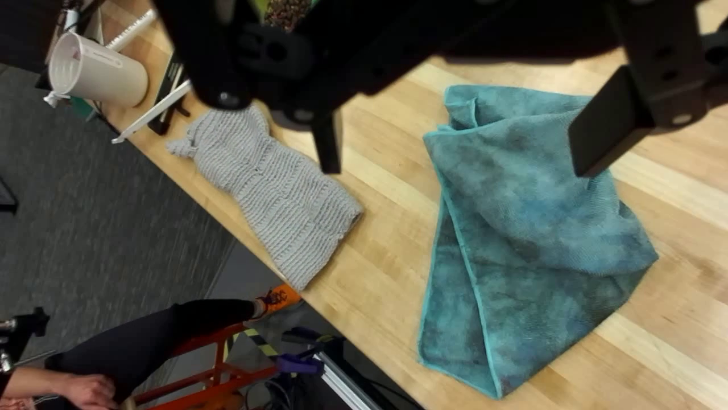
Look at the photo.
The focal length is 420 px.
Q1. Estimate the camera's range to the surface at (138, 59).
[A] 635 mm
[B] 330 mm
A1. [A]

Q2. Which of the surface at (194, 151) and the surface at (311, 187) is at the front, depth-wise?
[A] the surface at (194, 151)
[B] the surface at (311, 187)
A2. [B]

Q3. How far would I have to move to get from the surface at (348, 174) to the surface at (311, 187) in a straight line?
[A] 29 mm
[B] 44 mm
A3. [B]

